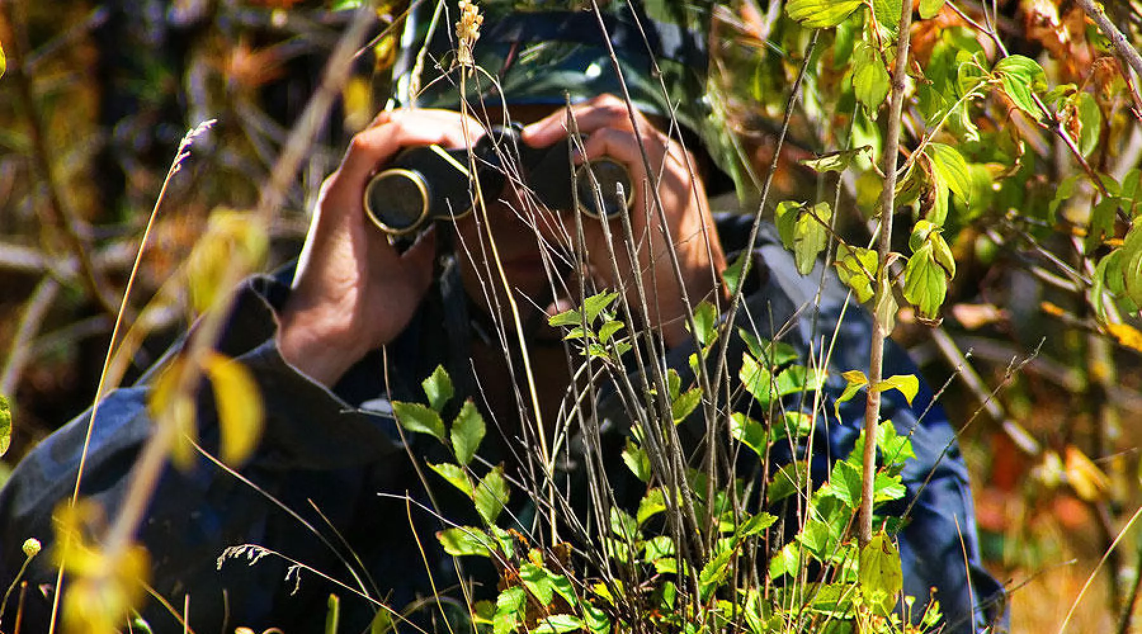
What is the Euclidean distance between the black binoculars at x=492, y=162 and the green leaf at x=880, y=572 in centimeters? Use a full sentence.
The vector from the black binoculars at x=492, y=162 to the green leaf at x=880, y=572 has a length of 44.9 cm.
The length of the black binoculars at x=492, y=162 is what in centimeters? Use a full sentence.
Physically, the black binoculars at x=492, y=162 is about 18.4 cm in length.
Set the gripper width for the green leaf at x=880, y=572: how wide is it in centimeters? Use a full sentence.
The width of the green leaf at x=880, y=572 is 2.2 cm.
